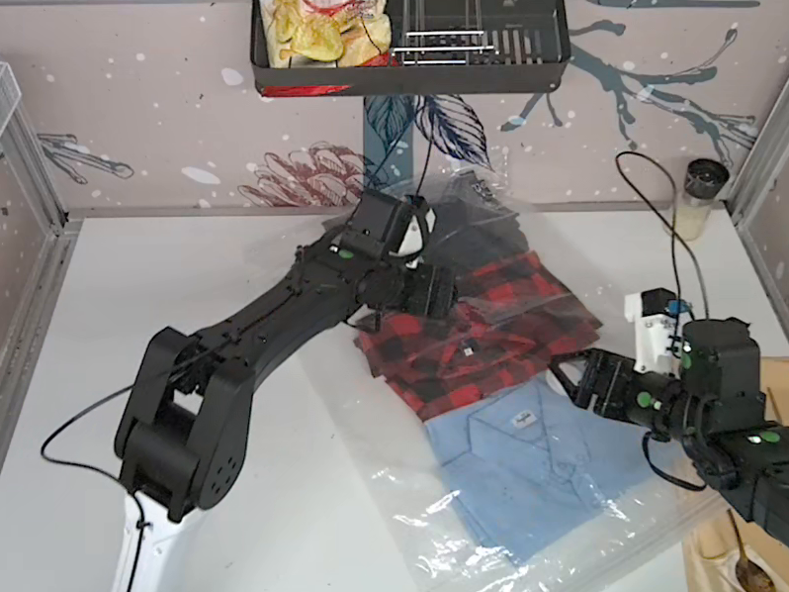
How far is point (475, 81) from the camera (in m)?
0.928
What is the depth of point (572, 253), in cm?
116.4
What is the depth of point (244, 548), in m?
0.889
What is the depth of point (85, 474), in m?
0.576
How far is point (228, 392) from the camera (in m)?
0.557
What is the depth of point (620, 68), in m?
1.114
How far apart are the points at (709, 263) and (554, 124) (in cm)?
33.8
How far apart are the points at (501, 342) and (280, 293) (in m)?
0.455
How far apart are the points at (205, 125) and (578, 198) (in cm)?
65.3
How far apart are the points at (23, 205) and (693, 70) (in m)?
1.107
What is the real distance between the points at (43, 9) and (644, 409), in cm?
92.7
